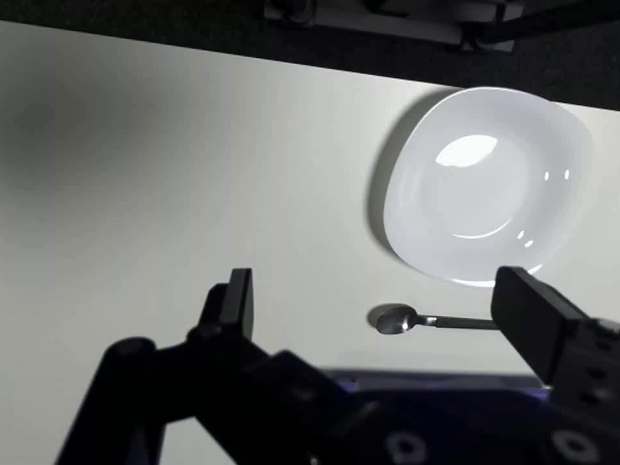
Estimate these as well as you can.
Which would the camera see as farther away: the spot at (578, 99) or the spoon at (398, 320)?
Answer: the spot at (578, 99)
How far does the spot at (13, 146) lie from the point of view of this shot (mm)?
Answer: 480 mm
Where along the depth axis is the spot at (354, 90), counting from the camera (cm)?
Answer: 47.8 cm
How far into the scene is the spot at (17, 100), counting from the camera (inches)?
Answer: 18.3 in
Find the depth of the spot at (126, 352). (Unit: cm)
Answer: 10.7 cm
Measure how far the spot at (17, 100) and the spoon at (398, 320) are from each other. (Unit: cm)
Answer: 50.0 cm
